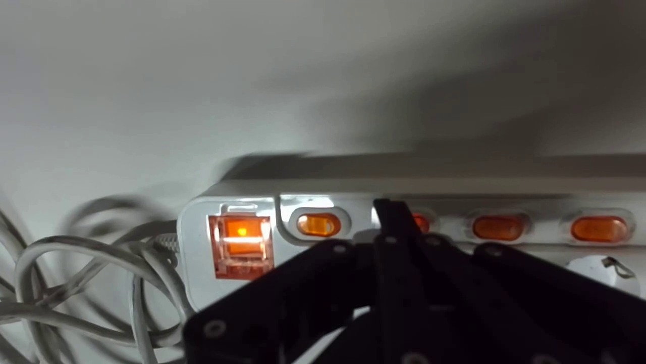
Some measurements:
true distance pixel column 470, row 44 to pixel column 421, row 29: 0.026 meters
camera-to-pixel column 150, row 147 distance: 0.226 meters
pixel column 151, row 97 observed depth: 0.218 meters
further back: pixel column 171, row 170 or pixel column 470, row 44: pixel column 171, row 170
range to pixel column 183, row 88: 0.214 meters
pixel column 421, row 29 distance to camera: 0.189 meters
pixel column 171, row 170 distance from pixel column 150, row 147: 0.018 meters
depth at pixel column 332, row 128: 0.208 meters
